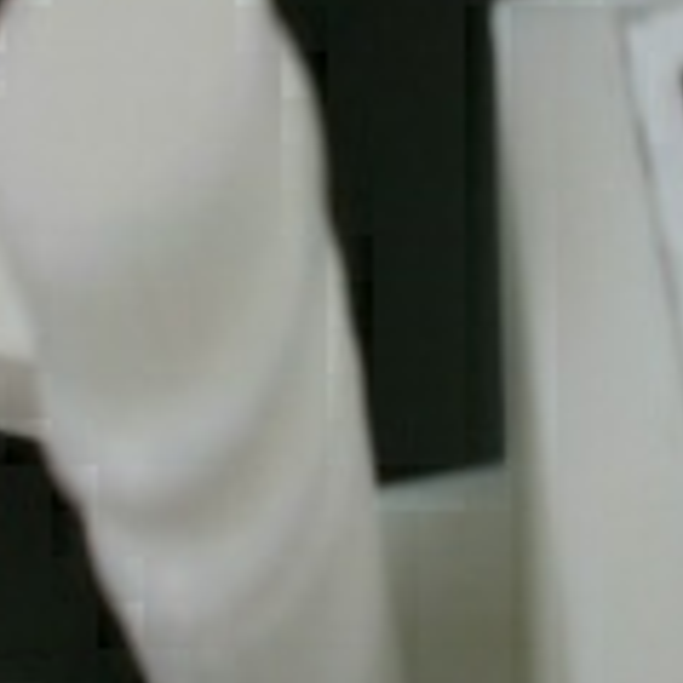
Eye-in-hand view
Question: Estimate depth: point (381, 364).
Answer: That's 183 mm.

Question: Length of the straight line joining point (358, 54) and point (381, 364)?
Answer: approx 41 mm

Question: how about point (358, 54), is it farther than 100 mm from the camera
Return a boolean.
Answer: True

Question: Looking at this photo, what's the depth of point (416, 416)?
Answer: 181 mm or so.

Question: How much distance separates the camera from point (364, 249)?
Answer: Somewhere near 188 mm.

Question: Judging from the image, how far is point (381, 330) from point (416, 416)?
Answer: ~12 mm

